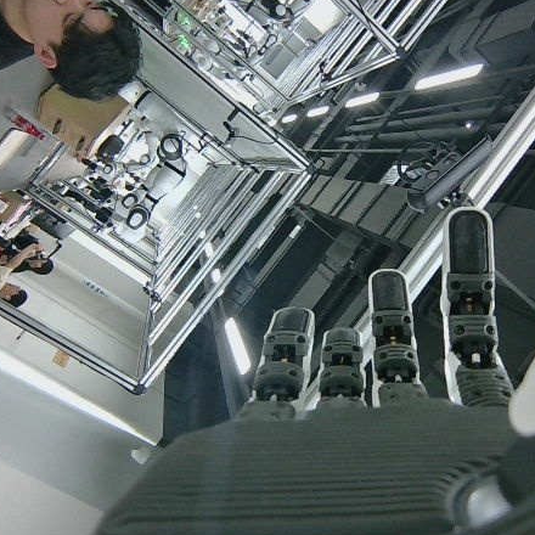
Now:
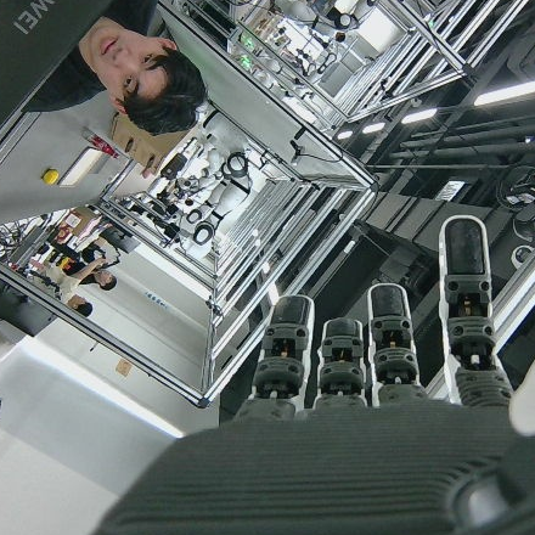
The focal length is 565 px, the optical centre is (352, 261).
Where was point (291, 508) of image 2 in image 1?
on the gripper
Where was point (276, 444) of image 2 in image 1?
on the gripper
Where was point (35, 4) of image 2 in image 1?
out of view
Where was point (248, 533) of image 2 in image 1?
on the gripper
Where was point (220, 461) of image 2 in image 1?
on the gripper
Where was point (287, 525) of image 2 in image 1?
on the gripper
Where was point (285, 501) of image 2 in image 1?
on the gripper
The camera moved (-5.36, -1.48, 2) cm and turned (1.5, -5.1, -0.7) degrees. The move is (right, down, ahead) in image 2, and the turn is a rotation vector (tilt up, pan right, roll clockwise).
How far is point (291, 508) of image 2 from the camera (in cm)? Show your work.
In image 1: it moves with the camera, so can't triangulate
Depth ~ 8.3 cm
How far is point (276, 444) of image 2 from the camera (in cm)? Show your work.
In image 1: it moves with the camera, so can't triangulate
Depth ~ 9.5 cm
